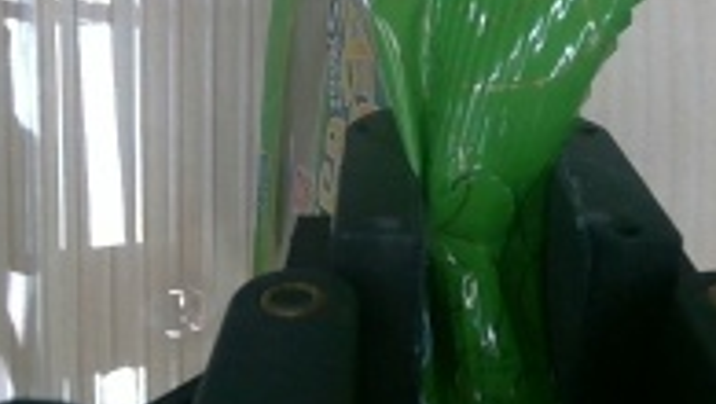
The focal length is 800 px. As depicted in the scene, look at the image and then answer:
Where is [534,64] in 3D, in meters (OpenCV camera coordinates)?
(0.016, -0.012, 0.070)

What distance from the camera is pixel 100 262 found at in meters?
0.249

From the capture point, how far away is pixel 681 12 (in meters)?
0.227

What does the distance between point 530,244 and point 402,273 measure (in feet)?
0.057

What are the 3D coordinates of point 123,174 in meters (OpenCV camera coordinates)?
(-0.070, -0.009, 0.244)

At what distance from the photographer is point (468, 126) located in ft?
0.236

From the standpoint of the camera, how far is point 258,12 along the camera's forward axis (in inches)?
9.13

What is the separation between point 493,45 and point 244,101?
0.175 meters

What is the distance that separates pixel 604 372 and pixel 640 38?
18.3 centimetres

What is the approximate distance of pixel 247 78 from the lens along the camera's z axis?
9.30 inches

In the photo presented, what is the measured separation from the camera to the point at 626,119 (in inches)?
9.23

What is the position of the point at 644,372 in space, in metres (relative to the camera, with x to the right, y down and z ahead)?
(0.025, 0.015, 0.070)

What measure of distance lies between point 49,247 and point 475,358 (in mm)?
205

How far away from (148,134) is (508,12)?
0.617 feet

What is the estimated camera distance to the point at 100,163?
0.798 ft

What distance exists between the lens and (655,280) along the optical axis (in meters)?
0.067

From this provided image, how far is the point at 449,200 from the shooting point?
0.074 meters
